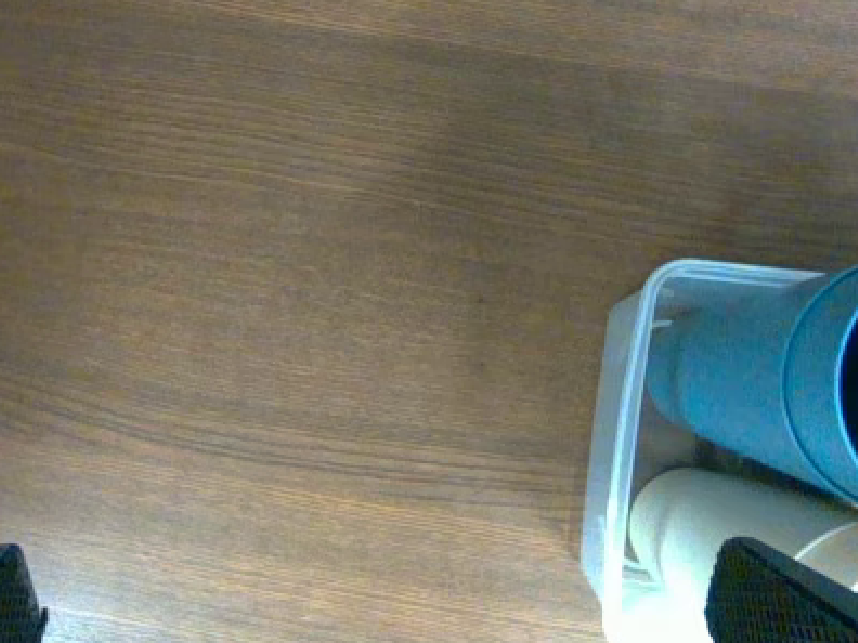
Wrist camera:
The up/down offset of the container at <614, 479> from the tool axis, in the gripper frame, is 0.140 metres down.
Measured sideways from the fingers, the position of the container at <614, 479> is 0.112 metres right.
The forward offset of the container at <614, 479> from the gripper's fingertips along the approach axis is 0.200 metres.
